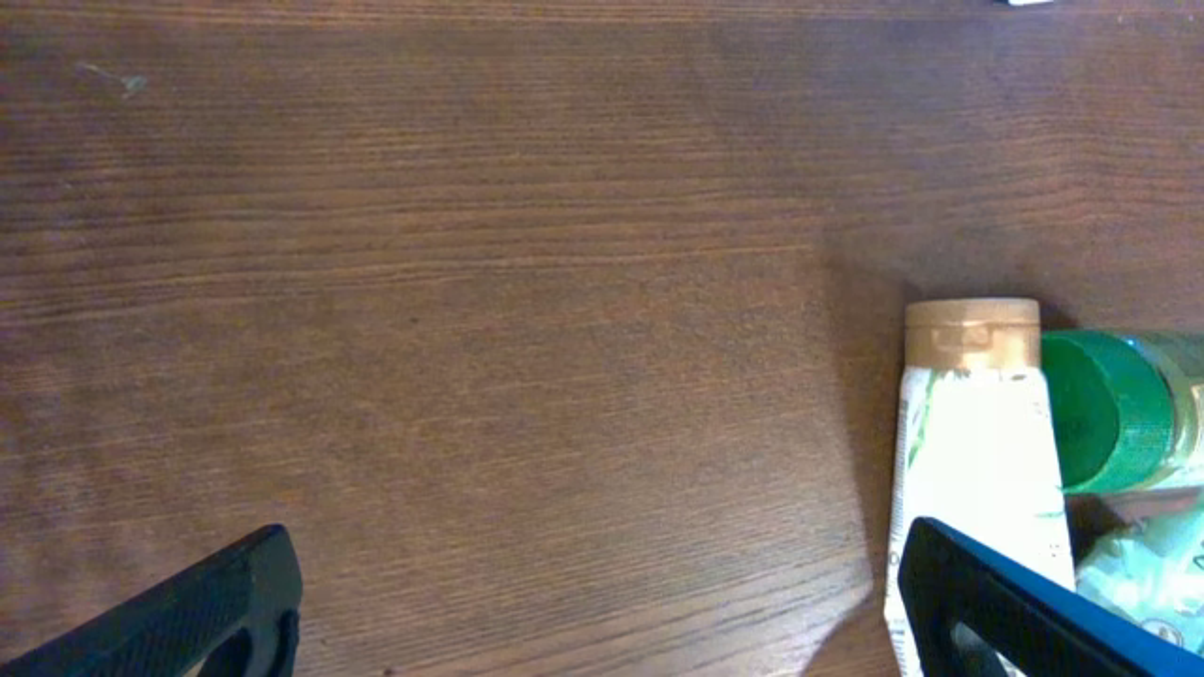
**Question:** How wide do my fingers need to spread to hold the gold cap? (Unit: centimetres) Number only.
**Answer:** 2.7

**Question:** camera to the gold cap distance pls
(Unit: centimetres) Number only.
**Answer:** 23.6

